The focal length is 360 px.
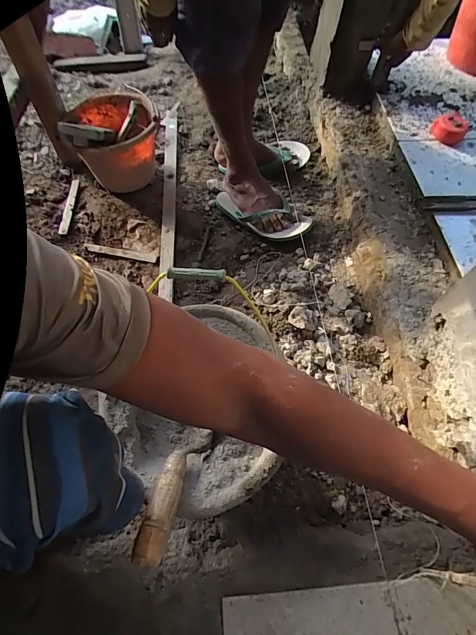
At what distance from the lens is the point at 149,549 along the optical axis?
0.396 meters

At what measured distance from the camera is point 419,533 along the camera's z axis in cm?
58.7

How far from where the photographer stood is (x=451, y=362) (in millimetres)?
587

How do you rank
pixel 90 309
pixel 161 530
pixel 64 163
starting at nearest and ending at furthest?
pixel 90 309
pixel 161 530
pixel 64 163

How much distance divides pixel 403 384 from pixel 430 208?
41.3 centimetres

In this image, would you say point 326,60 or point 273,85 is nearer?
point 326,60

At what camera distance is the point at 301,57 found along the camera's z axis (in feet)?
4.483

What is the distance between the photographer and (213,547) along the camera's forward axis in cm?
58.3

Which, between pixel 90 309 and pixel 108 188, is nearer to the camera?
pixel 90 309

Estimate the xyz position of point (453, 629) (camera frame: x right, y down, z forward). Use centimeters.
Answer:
(30.8, 44.7, 51.6)

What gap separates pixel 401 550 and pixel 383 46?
45.89 inches

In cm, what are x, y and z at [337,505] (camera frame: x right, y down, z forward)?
(17.2, 32.5, 62.1)

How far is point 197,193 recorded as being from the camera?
102.4cm

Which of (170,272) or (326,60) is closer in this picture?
(170,272)

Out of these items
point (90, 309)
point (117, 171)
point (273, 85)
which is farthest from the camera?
point (273, 85)

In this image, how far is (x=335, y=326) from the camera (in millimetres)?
819

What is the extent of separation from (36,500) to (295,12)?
2.032 meters

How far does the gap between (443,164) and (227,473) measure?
34.79 inches

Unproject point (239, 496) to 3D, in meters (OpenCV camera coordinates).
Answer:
(0.002, 0.232, 0.466)

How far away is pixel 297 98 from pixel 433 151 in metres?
0.516

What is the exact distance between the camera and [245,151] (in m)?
0.908

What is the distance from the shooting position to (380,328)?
80.0cm

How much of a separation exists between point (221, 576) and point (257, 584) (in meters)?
0.054
